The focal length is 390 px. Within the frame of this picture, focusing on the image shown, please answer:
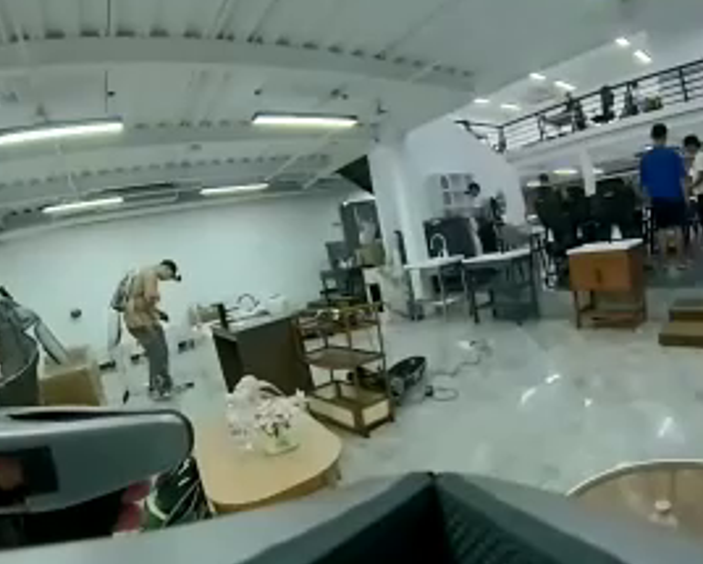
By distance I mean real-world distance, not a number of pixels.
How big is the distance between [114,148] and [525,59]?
4.31 m

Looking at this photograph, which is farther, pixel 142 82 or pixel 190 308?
pixel 190 308

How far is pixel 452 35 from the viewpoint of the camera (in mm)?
3039

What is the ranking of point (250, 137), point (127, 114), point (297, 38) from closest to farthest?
point (297, 38), point (127, 114), point (250, 137)

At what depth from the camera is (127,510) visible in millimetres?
190

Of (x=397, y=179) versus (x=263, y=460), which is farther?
(x=397, y=179)

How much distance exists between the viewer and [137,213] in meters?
5.51

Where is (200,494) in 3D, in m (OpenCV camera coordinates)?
(-0.676, 0.900, 1.610)

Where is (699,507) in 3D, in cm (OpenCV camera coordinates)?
(77.9, 54.7, 62.9)

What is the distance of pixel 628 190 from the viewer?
3191 millimetres

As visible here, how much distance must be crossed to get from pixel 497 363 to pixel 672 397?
4.602ft

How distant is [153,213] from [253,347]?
12.791ft

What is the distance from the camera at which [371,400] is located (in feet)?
7.96

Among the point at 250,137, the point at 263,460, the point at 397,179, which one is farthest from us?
the point at 397,179

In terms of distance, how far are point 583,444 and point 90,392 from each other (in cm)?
460.9

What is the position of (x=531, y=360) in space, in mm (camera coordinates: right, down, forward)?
(1367, 623, 2820)

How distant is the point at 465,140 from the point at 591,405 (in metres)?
4.55

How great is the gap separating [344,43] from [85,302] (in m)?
4.92

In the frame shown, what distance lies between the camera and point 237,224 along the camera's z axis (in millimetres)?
5767

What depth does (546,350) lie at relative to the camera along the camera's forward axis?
293.1 centimetres

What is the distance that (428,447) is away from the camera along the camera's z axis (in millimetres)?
2005

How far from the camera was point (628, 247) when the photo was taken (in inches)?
106.79

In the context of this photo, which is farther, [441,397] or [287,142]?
[287,142]
